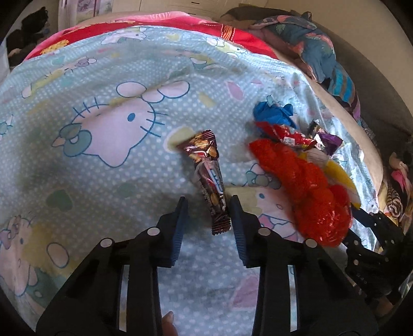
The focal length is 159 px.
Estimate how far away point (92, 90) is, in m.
0.129
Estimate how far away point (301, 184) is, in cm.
12.7
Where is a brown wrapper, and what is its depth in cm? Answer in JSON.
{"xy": [209, 176], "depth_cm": 11.5}
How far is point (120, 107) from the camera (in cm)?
11.8
